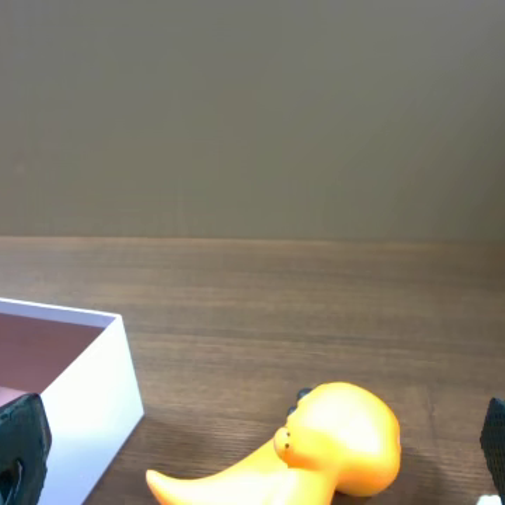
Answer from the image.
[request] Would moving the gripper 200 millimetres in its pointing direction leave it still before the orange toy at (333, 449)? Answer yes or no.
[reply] No
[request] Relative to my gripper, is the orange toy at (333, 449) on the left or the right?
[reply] Right, I think.
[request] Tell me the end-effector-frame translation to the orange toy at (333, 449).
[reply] Move 29 millimetres right, 130 millimetres down and 108 millimetres forward.
